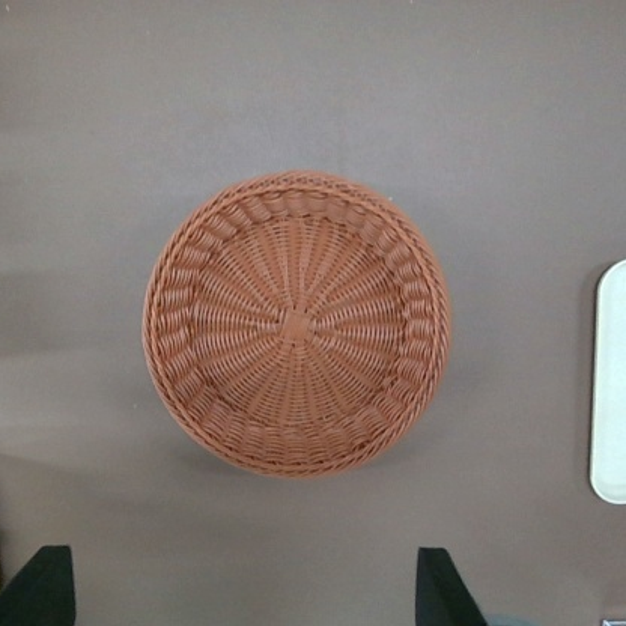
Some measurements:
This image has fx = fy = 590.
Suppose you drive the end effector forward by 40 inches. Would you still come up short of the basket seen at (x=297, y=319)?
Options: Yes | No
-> No
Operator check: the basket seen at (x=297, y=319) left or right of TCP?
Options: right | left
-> right
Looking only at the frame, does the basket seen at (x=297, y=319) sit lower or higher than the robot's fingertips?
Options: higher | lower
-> higher
